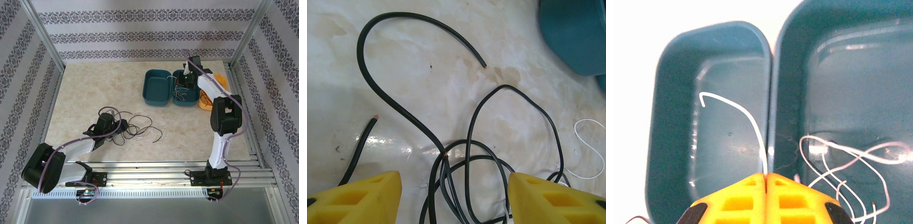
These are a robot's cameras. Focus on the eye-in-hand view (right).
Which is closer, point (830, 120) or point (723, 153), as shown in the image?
point (830, 120)

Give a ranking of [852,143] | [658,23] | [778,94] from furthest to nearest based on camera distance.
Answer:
[658,23]
[852,143]
[778,94]

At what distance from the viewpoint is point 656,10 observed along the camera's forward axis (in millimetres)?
351

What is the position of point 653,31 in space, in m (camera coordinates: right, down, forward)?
(-0.211, -0.158, 0.350)

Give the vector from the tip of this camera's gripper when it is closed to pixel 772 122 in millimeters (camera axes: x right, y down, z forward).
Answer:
(7, -28, 65)

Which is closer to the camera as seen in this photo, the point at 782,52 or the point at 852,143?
the point at 782,52

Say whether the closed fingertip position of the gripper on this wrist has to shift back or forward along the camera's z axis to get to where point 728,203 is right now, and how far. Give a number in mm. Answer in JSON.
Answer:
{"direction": "back", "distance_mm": 23}

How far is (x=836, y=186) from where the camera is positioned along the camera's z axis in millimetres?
187

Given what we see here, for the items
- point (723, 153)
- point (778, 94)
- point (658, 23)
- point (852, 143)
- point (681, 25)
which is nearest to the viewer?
point (778, 94)

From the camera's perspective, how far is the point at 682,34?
0.217 meters

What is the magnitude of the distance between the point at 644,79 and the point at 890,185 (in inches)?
16.32

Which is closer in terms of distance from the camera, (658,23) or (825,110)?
(825,110)

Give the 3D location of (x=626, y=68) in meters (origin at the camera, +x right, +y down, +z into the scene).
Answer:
(-0.289, -0.095, 0.383)

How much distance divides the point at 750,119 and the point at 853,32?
14.9 centimetres

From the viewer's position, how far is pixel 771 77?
0.164 meters

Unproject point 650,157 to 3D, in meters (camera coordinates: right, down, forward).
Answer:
(-0.144, 0.055, 0.231)

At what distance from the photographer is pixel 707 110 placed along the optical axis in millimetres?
272

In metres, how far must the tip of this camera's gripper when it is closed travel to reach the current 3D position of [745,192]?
0.024

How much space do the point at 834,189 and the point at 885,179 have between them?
4.8cm

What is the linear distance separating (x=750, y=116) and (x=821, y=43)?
4.65 inches

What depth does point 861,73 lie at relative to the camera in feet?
0.606

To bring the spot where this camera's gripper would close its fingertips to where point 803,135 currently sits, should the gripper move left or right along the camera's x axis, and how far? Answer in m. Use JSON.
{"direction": "right", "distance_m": 0.044}

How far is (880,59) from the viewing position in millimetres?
178

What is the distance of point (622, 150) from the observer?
0.372m

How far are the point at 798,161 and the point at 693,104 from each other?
17.6cm

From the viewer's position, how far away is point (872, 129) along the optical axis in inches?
6.97

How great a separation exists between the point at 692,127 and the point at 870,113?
0.772ft
